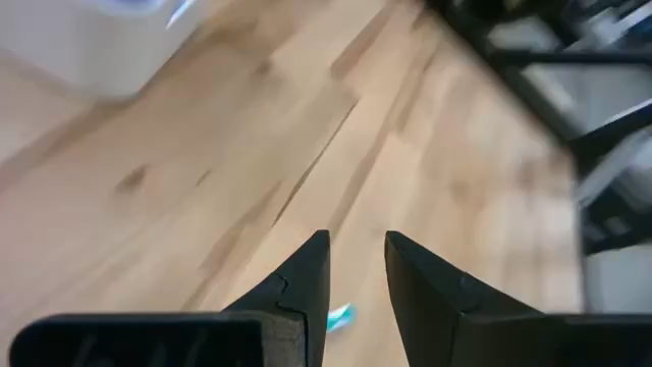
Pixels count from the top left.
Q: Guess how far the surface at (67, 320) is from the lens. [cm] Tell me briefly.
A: The depth of the surface at (67, 320) is 3.4cm.
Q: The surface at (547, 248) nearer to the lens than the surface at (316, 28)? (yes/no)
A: no
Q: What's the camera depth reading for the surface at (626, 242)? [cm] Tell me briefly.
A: Measured from the camera, the surface at (626, 242) is 60.9cm away.
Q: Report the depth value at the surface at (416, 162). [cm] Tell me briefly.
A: Seen from the camera, the surface at (416, 162) lies at a depth of 33.2cm.
